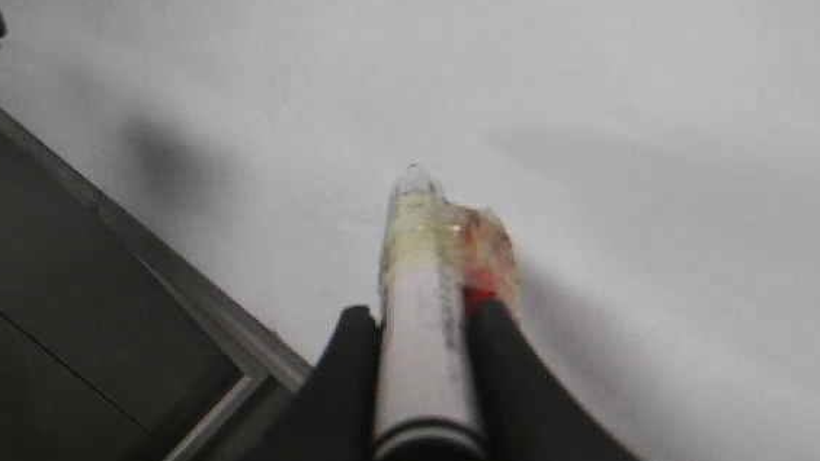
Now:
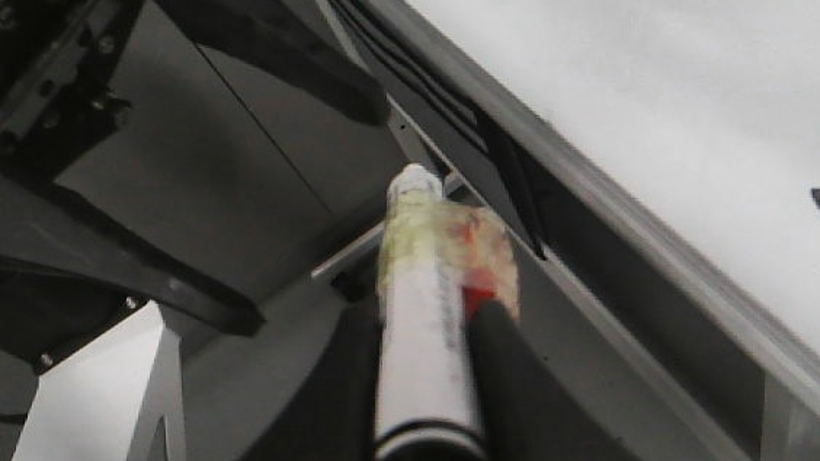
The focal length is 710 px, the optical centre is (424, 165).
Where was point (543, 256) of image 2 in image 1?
hidden
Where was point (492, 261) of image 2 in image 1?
moved
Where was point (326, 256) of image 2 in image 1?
out of view
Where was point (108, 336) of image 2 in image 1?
out of view
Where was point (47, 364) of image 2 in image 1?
out of view
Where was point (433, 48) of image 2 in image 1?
[163, 265]
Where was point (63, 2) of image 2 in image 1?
out of view
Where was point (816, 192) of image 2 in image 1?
hidden
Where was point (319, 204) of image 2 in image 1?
[120, 416]
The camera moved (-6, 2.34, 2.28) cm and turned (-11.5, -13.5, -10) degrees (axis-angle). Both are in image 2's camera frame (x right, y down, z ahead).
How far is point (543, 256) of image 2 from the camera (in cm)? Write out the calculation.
Match in image 1: hidden, so can't triangulate
Depth by eye ≈ 82.6 cm
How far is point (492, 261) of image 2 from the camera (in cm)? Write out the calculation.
Match in image 1: it moved, so can't triangulate
Depth by eye ≈ 13.0 cm
